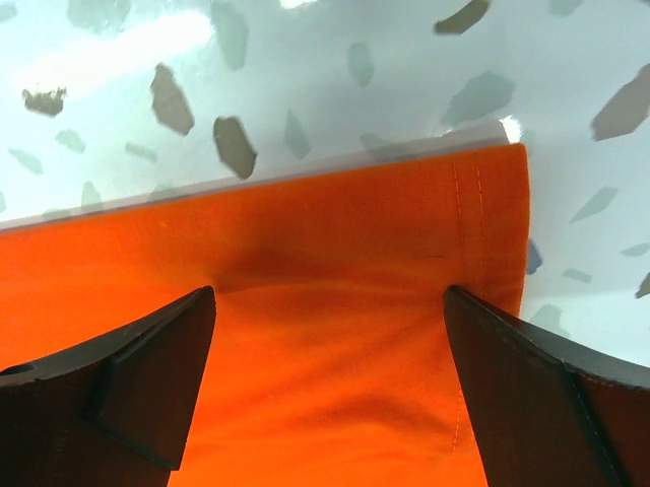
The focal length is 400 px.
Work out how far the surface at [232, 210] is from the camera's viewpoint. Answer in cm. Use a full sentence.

Along the camera's viewing axis, the surface at [232, 210] is 13.7 centimeters out.

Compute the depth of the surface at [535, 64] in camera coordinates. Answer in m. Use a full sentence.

The surface at [535, 64] is at a depth of 0.108 meters.

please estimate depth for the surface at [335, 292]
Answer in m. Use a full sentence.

Seen from the camera, the surface at [335, 292] lies at a depth of 0.149 meters.

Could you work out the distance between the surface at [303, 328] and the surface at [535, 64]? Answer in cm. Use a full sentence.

The surface at [303, 328] and the surface at [535, 64] are 11.7 centimeters apart.

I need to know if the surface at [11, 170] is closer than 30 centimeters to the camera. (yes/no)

Yes

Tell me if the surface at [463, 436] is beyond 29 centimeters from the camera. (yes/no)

No

